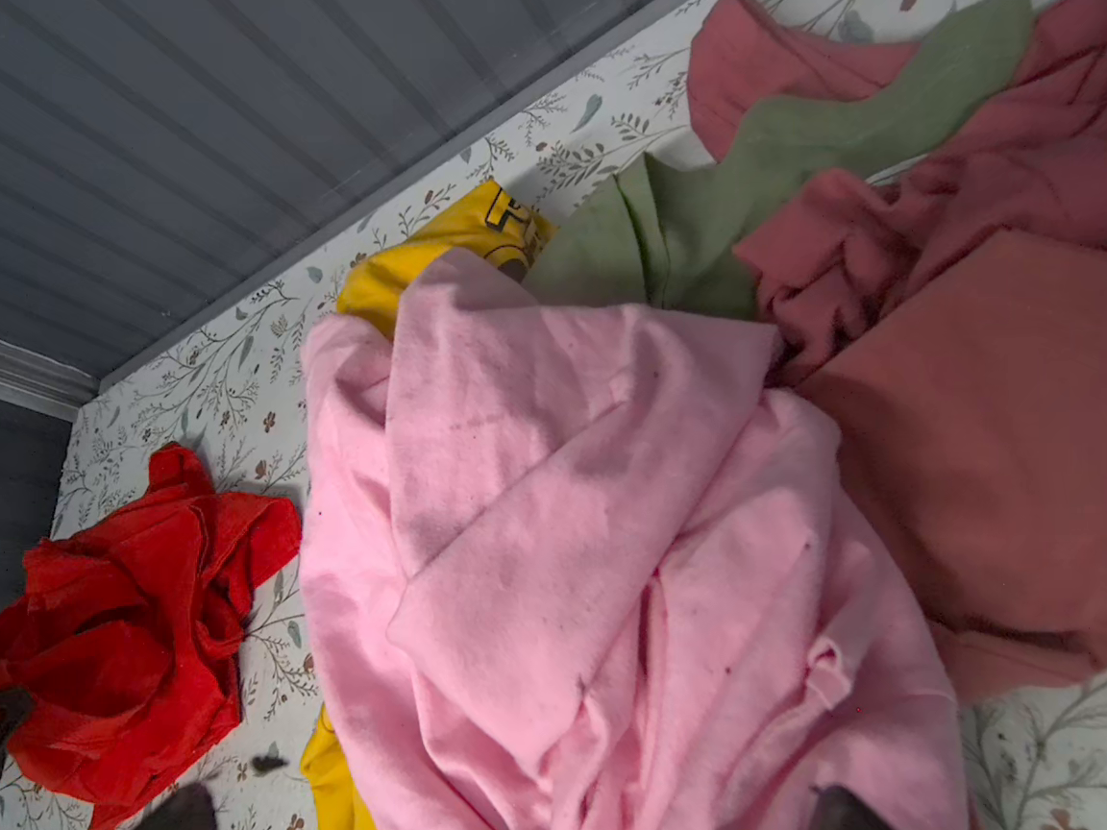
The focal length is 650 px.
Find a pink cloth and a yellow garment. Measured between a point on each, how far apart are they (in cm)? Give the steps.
Pink cloth: pixel (620, 627), depth ≈ 20.2 cm
Yellow garment: pixel (485, 223), depth ≈ 33.9 cm
Gap across the image ≈ 17.1 cm
Depth gap = 33.9 - 20.2 = 13.7 cm
Total distance = √(gap across the image² + depth gap²) = √(17.1² + 13.7²) = 21.9 cm
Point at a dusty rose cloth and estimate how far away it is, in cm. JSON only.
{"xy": [1088, 147], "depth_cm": 17.8}
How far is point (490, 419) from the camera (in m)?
0.24
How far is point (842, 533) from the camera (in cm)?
18.7
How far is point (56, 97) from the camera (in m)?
0.49
